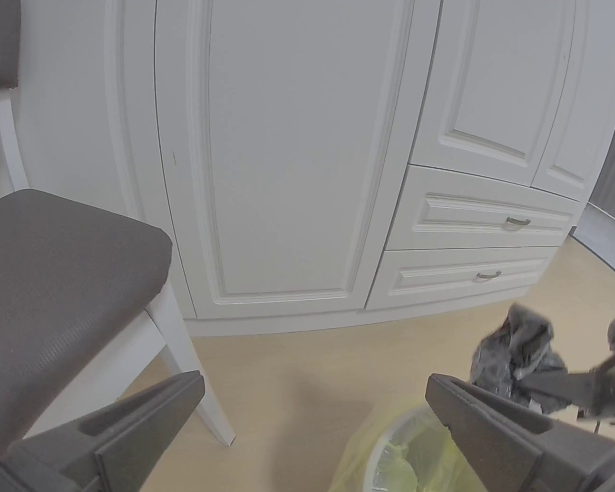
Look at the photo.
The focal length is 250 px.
1. Please tell me whether the surface at (419, 273) or the surface at (330, 461) is farther from the camera.
the surface at (419, 273)
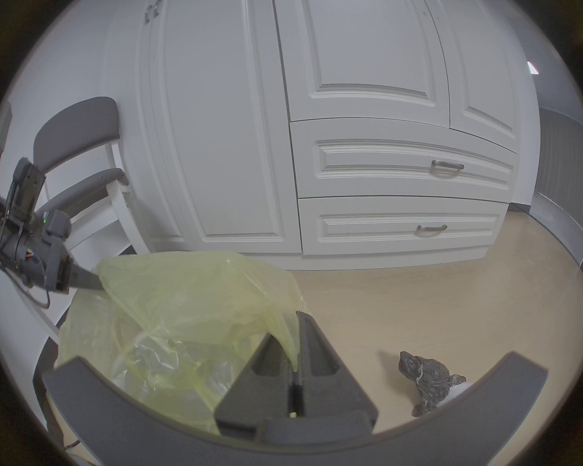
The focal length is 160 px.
2. Please tell me whether the surface at (313, 267) or the surface at (362, 204) is farther from the camera.
the surface at (313, 267)
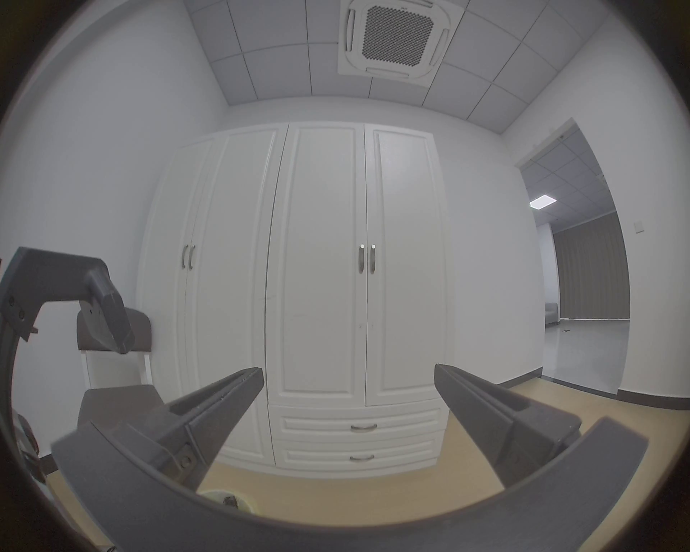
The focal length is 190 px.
3. Please tell me whether the surface at (474, 345) or the surface at (263, 400) is farther from the camera.
the surface at (474, 345)
